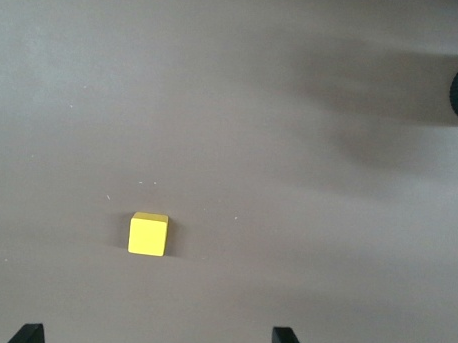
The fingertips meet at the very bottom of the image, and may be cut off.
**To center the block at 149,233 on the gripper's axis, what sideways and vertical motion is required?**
Left by 39 mm and down by 37 mm

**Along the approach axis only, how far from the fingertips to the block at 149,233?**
~375 mm

